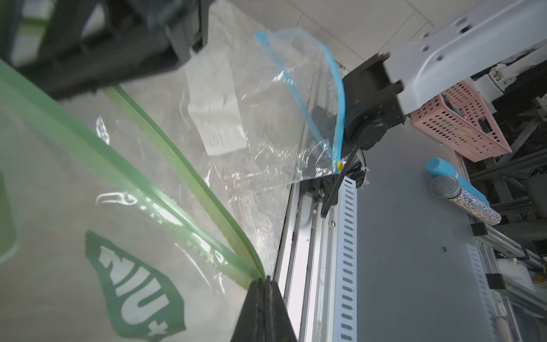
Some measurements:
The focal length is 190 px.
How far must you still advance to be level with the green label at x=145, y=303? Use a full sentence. The approach depth from the fingertips to the green label at x=145, y=303 is about 4.7cm.
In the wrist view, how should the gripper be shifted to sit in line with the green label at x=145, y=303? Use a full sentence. The alignment correction needed for the green label at x=145, y=303 in the end effector's frame is 11.3cm left and 8.9cm down.
